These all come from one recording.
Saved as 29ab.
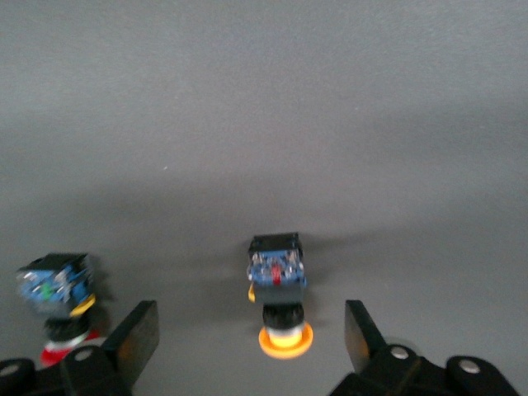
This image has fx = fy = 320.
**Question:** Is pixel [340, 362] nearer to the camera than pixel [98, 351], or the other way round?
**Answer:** pixel [98, 351]

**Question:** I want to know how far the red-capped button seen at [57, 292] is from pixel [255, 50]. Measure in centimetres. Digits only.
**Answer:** 21.6

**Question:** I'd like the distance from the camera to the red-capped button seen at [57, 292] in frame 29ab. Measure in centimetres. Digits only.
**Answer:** 22.7

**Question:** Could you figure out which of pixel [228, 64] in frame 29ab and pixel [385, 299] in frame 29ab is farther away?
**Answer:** pixel [385, 299] in frame 29ab

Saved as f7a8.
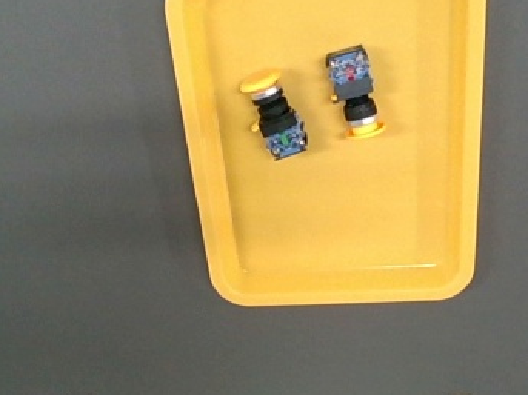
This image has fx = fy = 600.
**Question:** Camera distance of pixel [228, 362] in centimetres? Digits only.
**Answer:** 69.6

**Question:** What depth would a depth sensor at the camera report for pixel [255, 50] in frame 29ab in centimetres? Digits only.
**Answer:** 19.4

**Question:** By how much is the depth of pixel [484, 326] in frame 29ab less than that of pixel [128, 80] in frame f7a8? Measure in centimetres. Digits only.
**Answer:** 33.3

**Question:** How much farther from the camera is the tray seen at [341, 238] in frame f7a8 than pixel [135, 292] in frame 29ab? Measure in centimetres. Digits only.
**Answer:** 35.6

